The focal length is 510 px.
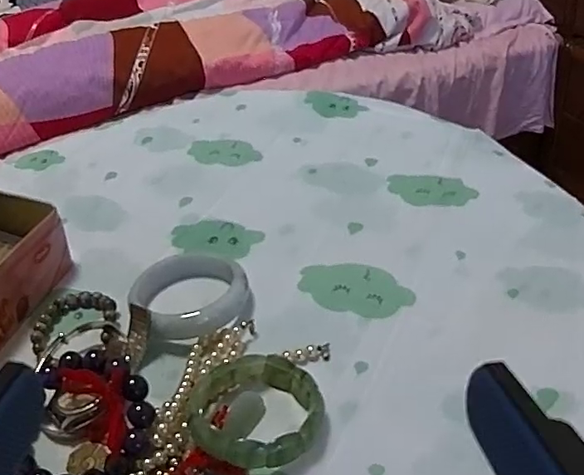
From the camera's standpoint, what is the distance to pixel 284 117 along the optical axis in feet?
1.605

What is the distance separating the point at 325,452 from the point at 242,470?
0.038 meters

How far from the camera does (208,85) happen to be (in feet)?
3.168

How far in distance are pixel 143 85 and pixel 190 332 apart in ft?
2.447

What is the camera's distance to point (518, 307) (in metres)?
0.276

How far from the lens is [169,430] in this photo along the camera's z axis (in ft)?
0.722

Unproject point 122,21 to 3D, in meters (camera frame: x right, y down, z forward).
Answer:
(-0.386, -0.500, 1.053)

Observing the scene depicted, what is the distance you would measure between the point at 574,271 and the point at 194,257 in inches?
9.74

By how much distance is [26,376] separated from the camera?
95mm

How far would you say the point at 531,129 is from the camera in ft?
4.384

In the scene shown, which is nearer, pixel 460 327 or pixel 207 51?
pixel 460 327

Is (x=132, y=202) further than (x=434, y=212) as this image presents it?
Yes

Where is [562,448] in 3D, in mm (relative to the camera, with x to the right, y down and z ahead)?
(48, 37, 74)

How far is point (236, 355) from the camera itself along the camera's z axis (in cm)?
26.7

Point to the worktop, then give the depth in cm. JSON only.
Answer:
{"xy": [432, 237], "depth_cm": 33.7}

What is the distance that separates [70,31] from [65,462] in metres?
1.044

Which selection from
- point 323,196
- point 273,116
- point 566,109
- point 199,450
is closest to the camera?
point 199,450

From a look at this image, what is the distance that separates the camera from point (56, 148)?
1.557ft
